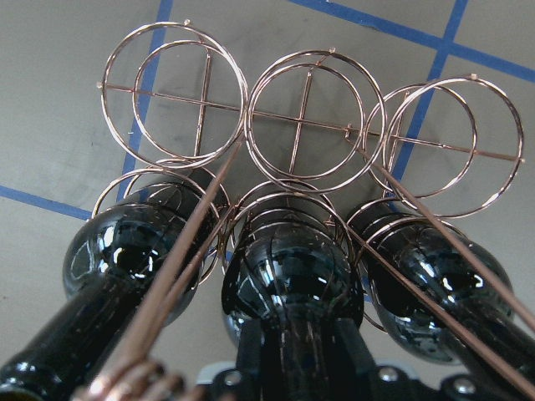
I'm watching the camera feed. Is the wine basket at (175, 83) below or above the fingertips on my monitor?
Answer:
Above
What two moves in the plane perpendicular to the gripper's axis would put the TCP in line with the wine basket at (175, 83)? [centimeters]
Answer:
Left by 9.5 cm and up by 14.4 cm
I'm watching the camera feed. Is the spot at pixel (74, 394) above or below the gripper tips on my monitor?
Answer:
Below
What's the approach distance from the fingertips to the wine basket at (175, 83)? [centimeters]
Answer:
19.3 cm
